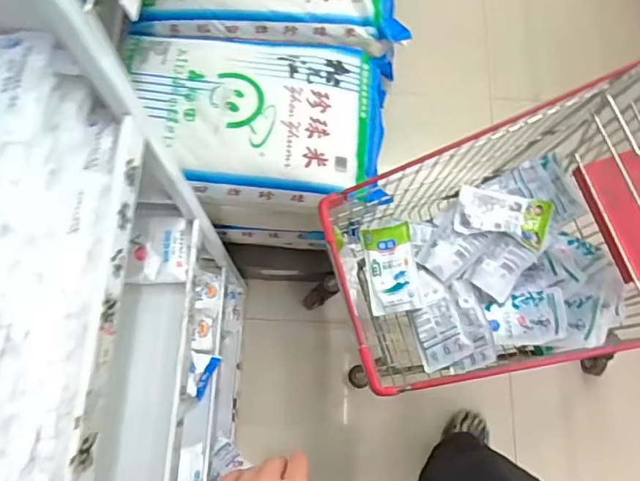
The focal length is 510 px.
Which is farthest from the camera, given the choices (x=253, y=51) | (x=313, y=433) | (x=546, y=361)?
(x=313, y=433)

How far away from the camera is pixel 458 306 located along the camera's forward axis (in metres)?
1.04

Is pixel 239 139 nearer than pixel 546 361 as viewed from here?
No

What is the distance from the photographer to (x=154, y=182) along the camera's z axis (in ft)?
2.32

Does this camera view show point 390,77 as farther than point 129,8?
Yes

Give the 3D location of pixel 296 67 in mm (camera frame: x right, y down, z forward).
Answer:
(-50, -364, 1080)

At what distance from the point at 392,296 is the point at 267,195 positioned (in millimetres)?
335

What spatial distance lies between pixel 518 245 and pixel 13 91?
92.3cm

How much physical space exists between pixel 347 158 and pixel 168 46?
1.467 feet

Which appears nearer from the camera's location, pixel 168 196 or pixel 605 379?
pixel 168 196

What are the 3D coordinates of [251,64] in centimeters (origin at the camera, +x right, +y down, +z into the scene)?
(-14.4, -37.1, 107.6)

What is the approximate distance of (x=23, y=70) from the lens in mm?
437

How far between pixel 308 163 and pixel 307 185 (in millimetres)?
43

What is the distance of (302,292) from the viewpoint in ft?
4.84

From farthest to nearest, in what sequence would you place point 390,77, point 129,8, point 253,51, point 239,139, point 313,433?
point 313,433, point 390,77, point 253,51, point 239,139, point 129,8

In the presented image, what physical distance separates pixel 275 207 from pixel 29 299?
2.104ft

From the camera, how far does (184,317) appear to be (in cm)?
80.0

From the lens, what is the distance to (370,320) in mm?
1086

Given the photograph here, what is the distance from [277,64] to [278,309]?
2.277ft

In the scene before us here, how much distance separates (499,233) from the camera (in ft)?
3.55

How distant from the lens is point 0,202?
1.341 ft

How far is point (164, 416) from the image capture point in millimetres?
792

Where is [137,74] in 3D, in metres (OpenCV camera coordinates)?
(-0.365, -0.332, 1.021)
